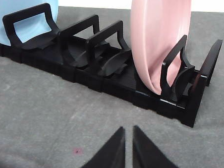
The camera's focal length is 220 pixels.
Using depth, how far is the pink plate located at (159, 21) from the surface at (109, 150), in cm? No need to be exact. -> 29 cm
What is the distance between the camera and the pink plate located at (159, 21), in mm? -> 334 mm
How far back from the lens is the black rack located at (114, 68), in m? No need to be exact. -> 0.37 m
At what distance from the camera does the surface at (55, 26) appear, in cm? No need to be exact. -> 48 cm
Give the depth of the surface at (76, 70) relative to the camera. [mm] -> 354 mm
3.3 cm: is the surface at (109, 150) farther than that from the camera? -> Yes
